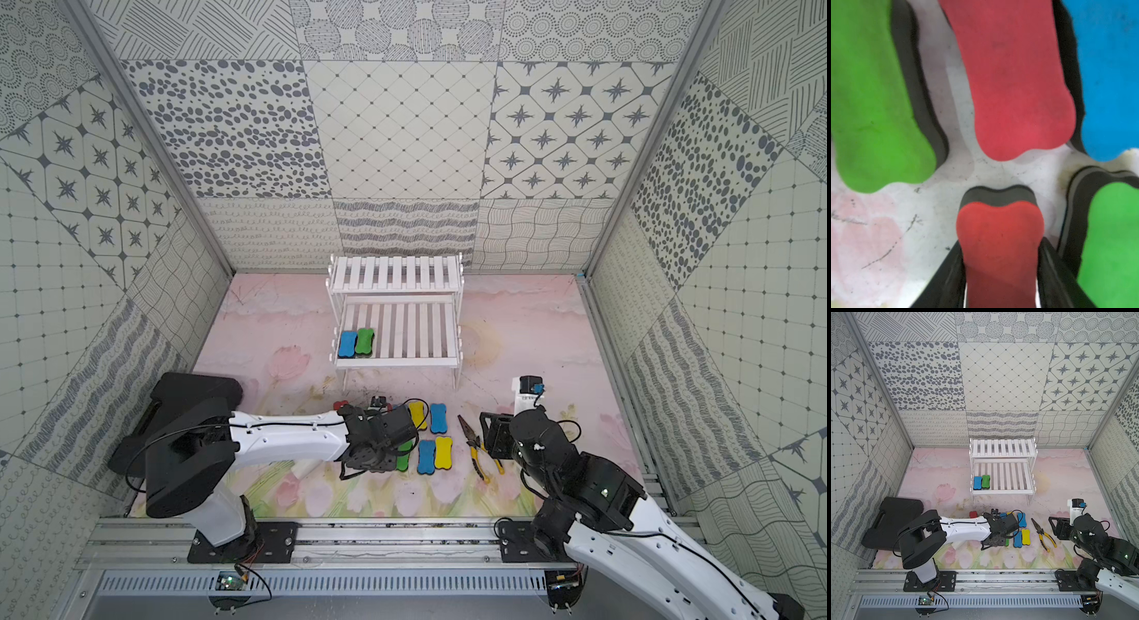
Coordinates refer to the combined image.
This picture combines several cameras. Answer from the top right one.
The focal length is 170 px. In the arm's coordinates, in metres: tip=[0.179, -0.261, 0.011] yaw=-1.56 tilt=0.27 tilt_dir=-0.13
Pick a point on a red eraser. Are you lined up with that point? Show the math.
Red eraser: at (999, 234)
Where the gripper would land: (1002, 248)
Error right in the picture ~ -0.002 m
Error up in the picture ~ 0.021 m
Picture right, in the arm's axes = (cos(yaw), sin(yaw)) = (cos(-1.56), sin(-1.56)) = (0.011, -1.000)
Picture up, in the arm's axes = (-sin(yaw), cos(yaw)) = (1.000, 0.011)
Move = error right * picture right + error up * picture up = -0.002 * (0.011, -1.000) + 0.021 * (1.000, 0.011) = (0.021, 0.002) m
New position = tip + move = (0.179, -0.261) + (0.021, 0.002) = (0.200, -0.259) m
Distance to move = sqrt(0.021**2 + 0.002**2) = 0.021 m
Lined up (within 0.02 m)? 0.021 >= 0.02, so no
